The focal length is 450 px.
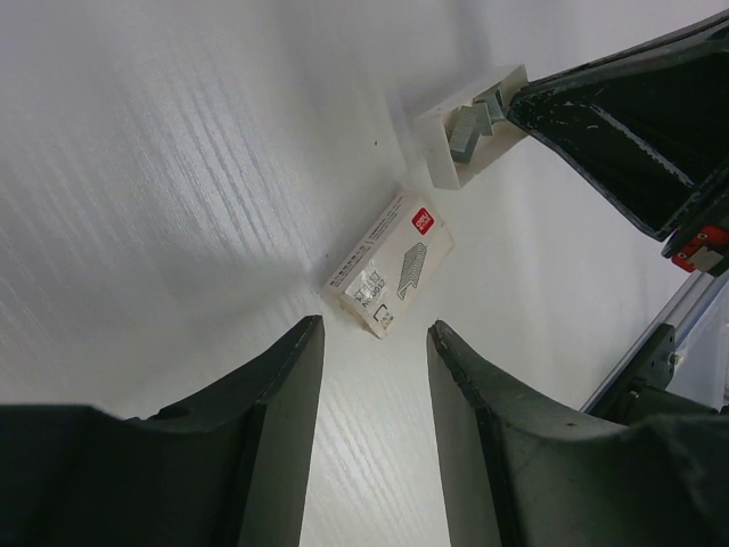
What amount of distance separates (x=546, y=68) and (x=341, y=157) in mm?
141

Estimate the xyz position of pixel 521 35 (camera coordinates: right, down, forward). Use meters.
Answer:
(0.074, -0.117, 0.217)

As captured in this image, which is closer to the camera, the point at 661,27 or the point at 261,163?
the point at 261,163

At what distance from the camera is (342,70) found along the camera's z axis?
6.32 inches

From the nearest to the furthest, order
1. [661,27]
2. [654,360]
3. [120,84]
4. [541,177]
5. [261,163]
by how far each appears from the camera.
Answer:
[120,84], [261,163], [541,177], [661,27], [654,360]

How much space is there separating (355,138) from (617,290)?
0.912ft

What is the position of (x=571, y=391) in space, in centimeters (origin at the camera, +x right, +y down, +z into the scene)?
(15.3, 8.9, 33.8)

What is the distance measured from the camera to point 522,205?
247 millimetres

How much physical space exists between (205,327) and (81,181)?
2.25 inches

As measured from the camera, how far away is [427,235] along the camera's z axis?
181 millimetres

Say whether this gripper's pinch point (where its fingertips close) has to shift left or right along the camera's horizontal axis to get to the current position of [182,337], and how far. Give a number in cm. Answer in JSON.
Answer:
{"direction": "left", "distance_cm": 6.2}

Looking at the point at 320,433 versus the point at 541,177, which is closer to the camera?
the point at 320,433

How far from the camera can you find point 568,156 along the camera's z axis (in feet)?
0.580

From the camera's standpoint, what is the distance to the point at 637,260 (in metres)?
0.362

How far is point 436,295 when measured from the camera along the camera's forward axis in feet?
0.716

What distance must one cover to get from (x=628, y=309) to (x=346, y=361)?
0.954ft

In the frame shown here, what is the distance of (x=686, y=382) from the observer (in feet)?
1.686

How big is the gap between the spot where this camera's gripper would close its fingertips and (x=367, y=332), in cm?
4.6

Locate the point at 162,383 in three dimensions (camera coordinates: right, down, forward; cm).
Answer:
(-6.8, 3.5, 14.4)

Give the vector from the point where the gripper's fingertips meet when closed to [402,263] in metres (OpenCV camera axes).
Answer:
(0.012, -0.023, 0.027)

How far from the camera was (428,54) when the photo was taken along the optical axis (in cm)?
18.4

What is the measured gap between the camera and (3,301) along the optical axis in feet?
0.374

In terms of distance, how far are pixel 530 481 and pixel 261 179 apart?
0.126 m

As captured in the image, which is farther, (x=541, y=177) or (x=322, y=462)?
(x=541, y=177)

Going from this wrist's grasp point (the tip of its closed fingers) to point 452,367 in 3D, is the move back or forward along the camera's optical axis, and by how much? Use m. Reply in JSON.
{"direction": "back", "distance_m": 0.047}

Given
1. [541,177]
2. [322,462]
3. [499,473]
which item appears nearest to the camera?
[499,473]

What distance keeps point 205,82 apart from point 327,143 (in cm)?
4.6
